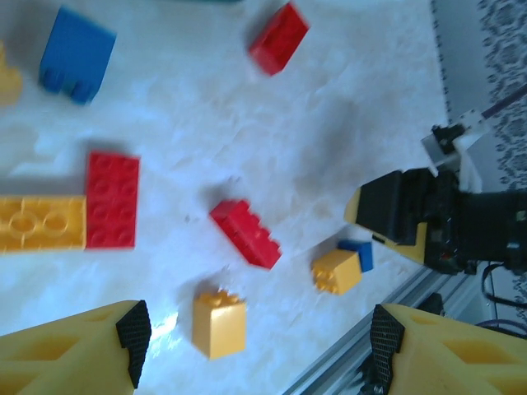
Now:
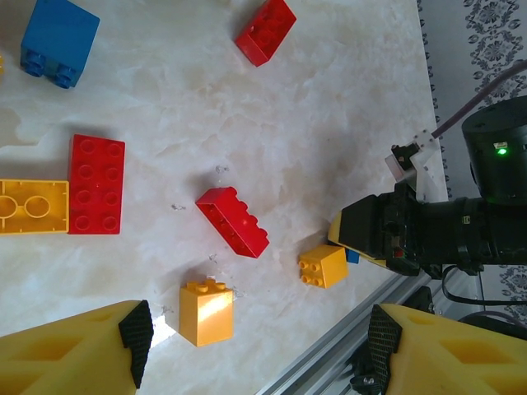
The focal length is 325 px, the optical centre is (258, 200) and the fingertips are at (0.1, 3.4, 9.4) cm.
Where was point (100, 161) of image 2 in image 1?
[116, 176]
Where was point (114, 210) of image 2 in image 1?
[129, 224]
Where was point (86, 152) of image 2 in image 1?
[102, 169]
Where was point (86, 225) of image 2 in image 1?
[102, 240]
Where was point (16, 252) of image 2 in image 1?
[34, 268]
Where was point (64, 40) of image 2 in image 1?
[82, 59]
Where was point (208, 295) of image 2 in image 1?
[221, 308]
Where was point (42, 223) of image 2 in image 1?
[60, 240]
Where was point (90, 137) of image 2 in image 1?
[107, 153]
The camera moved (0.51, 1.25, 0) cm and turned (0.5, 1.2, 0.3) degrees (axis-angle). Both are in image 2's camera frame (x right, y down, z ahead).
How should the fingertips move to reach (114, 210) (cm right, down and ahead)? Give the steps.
Match in image 1: (129, 224)
Lens distortion: small
Without the rotation = (129, 224) rotated by (-0.5, -1.2, -0.3) degrees = (121, 228)
Disparity in y = 228 - 210 = 18 px
Pixels from centre = 228 - 200 = 28 px
Depth = (focal length * move down - pixels from centre * move ahead) / disparity = (325 * 1.25 - 28 * 0) / 18 = (406.25 - 0) / 18 = 406.25 / 18 = 22.6 cm
Right of the camera = (x - centre x) * depth / focal length = (114 - 258) * 22.6 / 325 = -10.0 cm
Down from the camera = (y - centre y) * depth / focal length = (210 - 200) * 22.6 / 325 = 0.7 cm
Offset = (right, down, depth) - fingertips = (-10.0, 0.7, 22.6) - (0.1, 3.4, 9.4) = (-10.1, -2.7, 13.2) cm
Is that point where the fingertips would close? no
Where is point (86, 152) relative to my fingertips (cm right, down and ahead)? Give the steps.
Match in image 1: (102, 169)
Lens distortion: small
Without the rotation = (102, 169) rotated by (-0.5, -1.2, -0.3) degrees = (94, 172)
Disparity in y = 172 - 152 = 20 px
Pixels from centre = 172 - 200 = -28 px
Depth = (focal length * move down - pixels from centre * move ahead) / disparity = (325 * 1.25 - (-28) * 0) / 20 = (406.25 - 0) / 20 = 406.25 / 20 = 20.3 cm
Right of the camera ~ -10.9 cm
Down from the camera ~ -3.0 cm
Offset = (right, down, depth) - fingertips = (-10.9, -3.0, 20.3) - (0.1, 3.4, 9.4) = (-11.0, -6.4, 10.9) cm
Is that point where the fingertips would close? no
